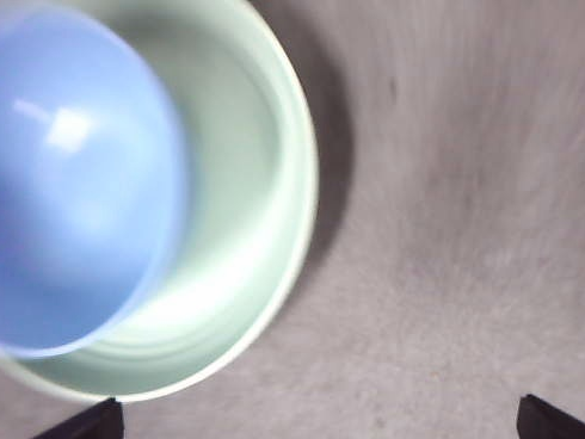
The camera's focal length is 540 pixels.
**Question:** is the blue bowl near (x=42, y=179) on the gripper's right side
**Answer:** No

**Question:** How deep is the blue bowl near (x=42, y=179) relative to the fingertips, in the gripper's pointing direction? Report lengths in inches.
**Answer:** 6.7 in

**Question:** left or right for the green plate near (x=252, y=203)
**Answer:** Left

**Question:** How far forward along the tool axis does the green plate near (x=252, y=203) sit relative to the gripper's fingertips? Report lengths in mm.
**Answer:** 154 mm

